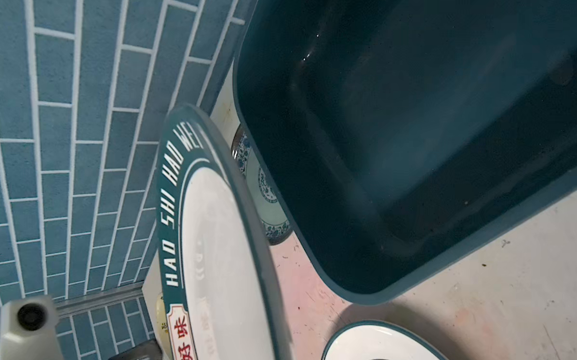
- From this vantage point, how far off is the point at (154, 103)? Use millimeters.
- 497 mm
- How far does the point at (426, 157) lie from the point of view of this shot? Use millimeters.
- 251 mm
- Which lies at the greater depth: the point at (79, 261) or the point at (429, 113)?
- The point at (79, 261)
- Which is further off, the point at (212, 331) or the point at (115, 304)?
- The point at (115, 304)
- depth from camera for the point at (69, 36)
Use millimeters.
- 381 mm
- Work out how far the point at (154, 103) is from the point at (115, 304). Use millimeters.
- 657 mm
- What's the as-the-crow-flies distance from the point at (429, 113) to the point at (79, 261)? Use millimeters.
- 773 mm
